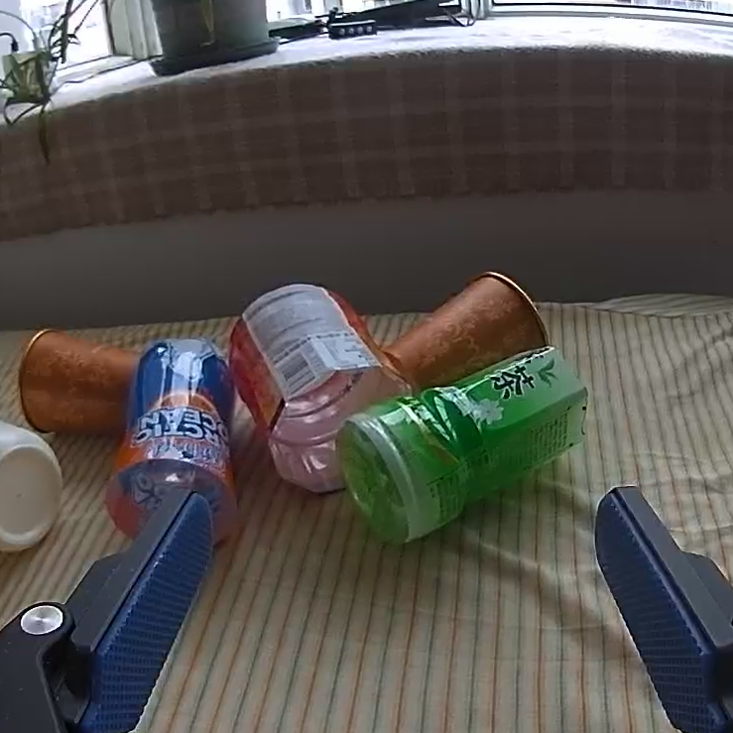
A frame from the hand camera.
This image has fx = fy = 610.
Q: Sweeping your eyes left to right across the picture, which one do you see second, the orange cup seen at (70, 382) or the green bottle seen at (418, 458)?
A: The green bottle.
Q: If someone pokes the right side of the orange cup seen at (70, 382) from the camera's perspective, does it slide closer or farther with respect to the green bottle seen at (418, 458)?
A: Farther.
